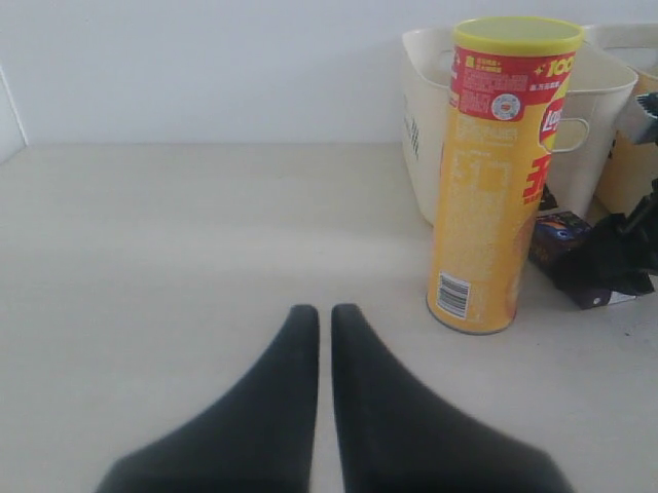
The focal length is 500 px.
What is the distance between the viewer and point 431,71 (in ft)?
2.002

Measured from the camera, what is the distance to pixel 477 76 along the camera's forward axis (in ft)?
0.934

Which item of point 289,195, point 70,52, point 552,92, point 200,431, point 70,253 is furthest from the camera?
point 70,52

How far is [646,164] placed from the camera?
0.439 m

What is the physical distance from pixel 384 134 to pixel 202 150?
24.1cm

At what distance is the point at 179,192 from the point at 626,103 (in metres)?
0.439

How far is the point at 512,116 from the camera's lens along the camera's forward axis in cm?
28.5

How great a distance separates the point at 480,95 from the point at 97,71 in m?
0.528

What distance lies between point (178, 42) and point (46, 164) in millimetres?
227

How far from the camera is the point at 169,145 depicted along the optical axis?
0.686m

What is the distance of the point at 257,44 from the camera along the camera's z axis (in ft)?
2.015

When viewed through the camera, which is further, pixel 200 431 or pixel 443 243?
pixel 443 243

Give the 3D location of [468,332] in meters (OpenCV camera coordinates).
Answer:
(0.102, 0.079, 0.367)

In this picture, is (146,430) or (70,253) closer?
(146,430)

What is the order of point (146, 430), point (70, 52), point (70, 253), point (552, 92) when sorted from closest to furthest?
1. point (552, 92)
2. point (146, 430)
3. point (70, 253)
4. point (70, 52)

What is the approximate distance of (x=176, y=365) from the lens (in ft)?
1.152

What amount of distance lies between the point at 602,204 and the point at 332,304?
1.003 feet

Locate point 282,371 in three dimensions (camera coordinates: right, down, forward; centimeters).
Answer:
(-0.7, 2.4, 8.4)

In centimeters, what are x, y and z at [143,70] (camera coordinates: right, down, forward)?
(-22.9, -19.2, 63.7)

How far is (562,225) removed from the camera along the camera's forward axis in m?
0.420

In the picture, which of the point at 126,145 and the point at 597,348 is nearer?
the point at 597,348

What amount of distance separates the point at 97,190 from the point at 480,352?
1.479ft

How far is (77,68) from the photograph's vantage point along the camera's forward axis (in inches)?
25.19
